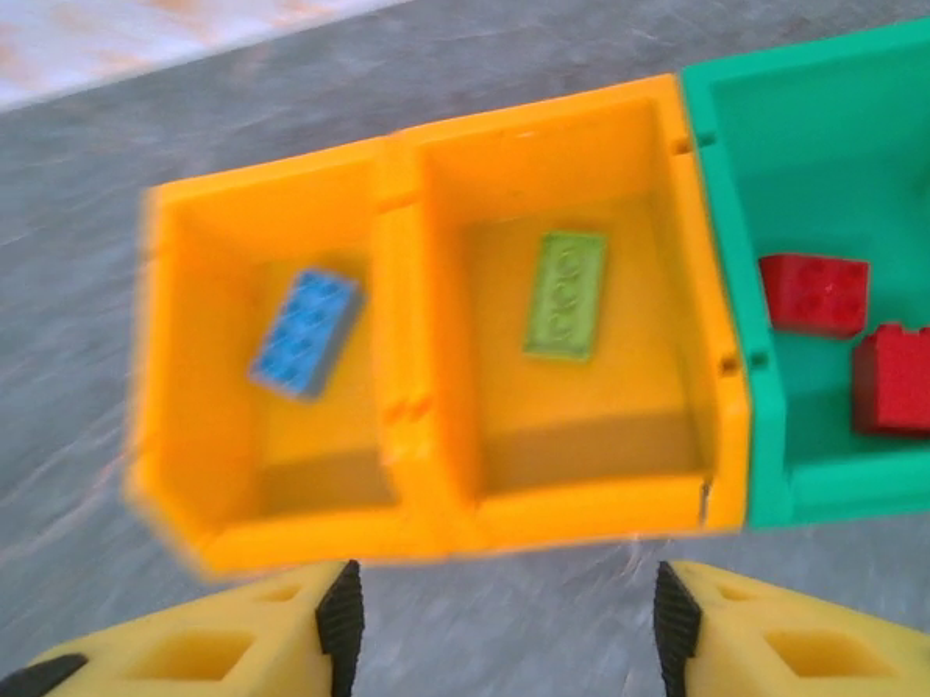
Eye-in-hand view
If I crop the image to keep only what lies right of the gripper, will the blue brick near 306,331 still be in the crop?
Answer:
No.
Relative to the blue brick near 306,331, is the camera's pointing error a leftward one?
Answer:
No.
